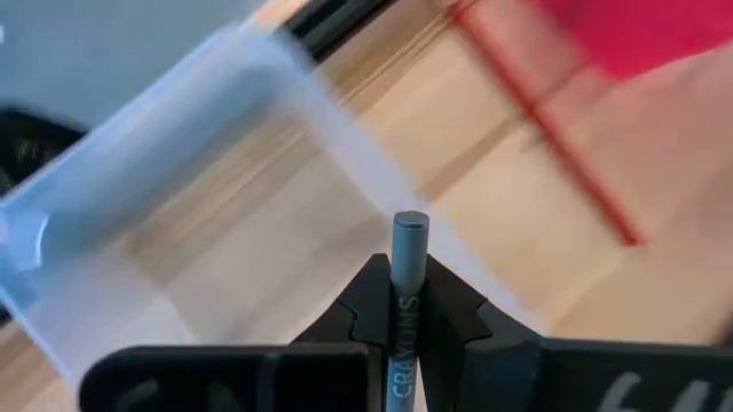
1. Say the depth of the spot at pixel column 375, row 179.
19.5 cm
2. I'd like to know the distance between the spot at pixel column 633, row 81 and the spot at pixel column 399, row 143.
13.5 cm
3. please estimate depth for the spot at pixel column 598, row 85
20.1 cm
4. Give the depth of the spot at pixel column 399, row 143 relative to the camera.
19.7 cm
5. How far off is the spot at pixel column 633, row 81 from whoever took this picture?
20.2 cm
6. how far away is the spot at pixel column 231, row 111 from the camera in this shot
18.1 cm
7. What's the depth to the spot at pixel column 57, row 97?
20.0 cm
